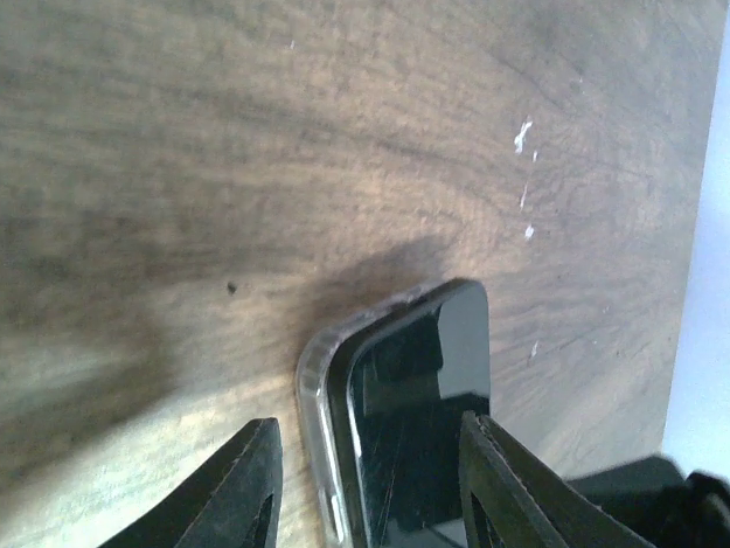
Input: how far away is the point at <402, 228> from the point at <166, 84>
(Unit: mm) Digits only.
Output: 83
Input: whats closer to the camera the point at <598, 462> or the point at <166, 84>
Output: point at <166, 84>
Input: Of the point at <120, 469> and the point at <574, 98>, which has the smaller depth?
Output: point at <120, 469>
Input: What's the depth to the point at <458, 266> (mm)? Digits only.
Output: 180
Input: Find the distance between the point at <451, 14> and the camera. (Unit: mm) Digits only.
Output: 156
Input: What is the distance between the point at <120, 469> and the point at <574, 98>, measured point to point (mm)? Digits only.
Output: 257
